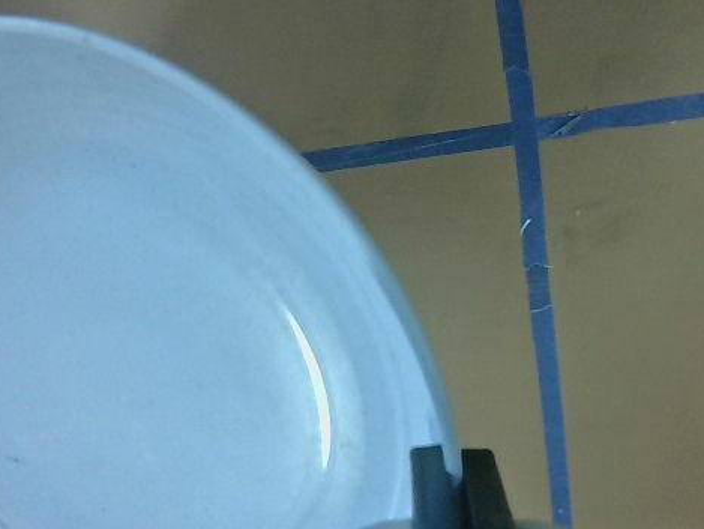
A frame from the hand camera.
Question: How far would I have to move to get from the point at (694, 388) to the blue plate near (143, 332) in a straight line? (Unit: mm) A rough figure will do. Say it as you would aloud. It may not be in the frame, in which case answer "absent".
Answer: Two hundred fifty-four millimetres

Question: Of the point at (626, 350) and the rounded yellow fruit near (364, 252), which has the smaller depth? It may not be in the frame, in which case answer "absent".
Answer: absent

